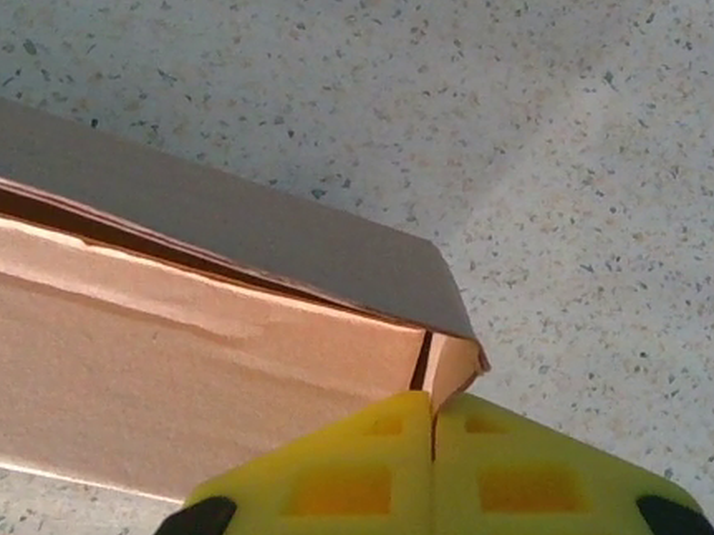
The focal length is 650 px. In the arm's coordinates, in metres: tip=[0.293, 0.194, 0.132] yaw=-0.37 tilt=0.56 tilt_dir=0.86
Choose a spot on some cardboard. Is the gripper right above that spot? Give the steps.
Cardboard: pixel (131, 318)
Where the gripper would land: (356, 315)
Offset right in the image ≈ -0.046 m
Offset up in the image ≈ 0.013 m
Image right, in the arm's axes = (cos(yaw), sin(yaw)) = (cos(-0.37), sin(-0.37)) = (0.932, -0.362)
Image up, in the arm's axes = (-sin(yaw), cos(yaw)) = (0.362, 0.932)
Move = offset right * image right + offset up * image up = -0.046 * (0.932, -0.362) + 0.013 * (0.362, 0.932) = (-0.038, 0.029) m
Goal = tip + move = (0.293, 0.194) + (-0.038, 0.029) = (0.255, 0.223) m
Length of the move = sqrt((-0.038)^2 + 0.029^2) = 0.048 m
Lined up (within 0.02 m)? 0.048 >= 0.02, so no
